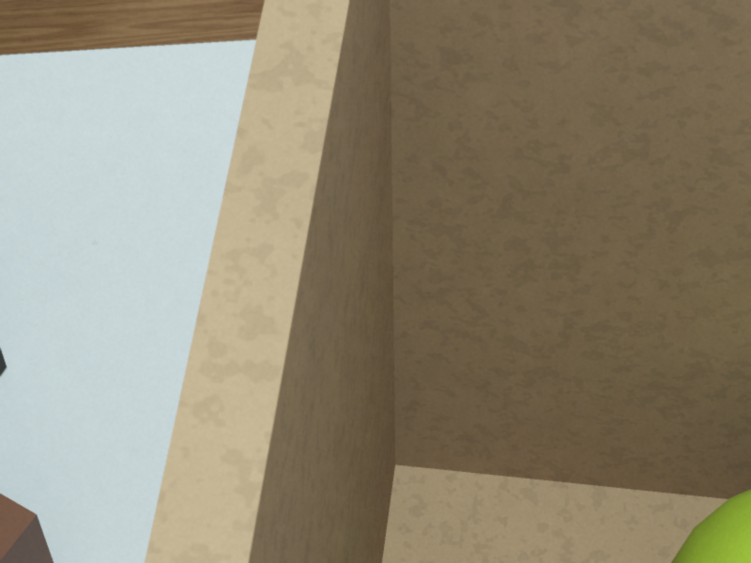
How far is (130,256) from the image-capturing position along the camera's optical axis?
0.513 metres

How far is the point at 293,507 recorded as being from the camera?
259 mm

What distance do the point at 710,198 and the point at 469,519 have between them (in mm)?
128

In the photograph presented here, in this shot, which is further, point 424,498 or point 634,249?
point 424,498

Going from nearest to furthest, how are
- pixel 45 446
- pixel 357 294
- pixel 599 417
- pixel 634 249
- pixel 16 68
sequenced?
1. pixel 357 294
2. pixel 634 249
3. pixel 599 417
4. pixel 45 446
5. pixel 16 68

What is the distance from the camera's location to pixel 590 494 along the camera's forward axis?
0.467 meters

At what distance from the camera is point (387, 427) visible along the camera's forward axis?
1.411 feet

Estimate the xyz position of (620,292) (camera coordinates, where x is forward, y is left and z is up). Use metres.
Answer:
(0.398, -0.052, -0.002)

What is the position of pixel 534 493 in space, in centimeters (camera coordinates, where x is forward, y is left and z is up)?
(46.7, -3.9, -5.2)

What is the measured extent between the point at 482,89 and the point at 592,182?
3.4 cm

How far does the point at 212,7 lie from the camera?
1.415 metres

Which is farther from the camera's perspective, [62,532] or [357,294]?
[62,532]

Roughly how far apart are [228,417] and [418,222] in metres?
0.162

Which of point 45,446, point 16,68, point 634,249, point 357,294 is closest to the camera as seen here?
point 357,294

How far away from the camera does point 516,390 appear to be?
436 mm

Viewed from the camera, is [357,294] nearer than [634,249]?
Yes

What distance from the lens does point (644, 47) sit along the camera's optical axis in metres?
0.335

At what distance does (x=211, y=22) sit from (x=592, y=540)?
3.270ft

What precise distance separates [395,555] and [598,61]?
6.42 inches

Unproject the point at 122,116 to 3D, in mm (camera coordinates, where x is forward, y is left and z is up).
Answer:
(541, 73, 47)

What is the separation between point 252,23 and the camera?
1405mm

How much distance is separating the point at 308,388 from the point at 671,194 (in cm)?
12.9

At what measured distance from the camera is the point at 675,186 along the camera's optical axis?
0.366m
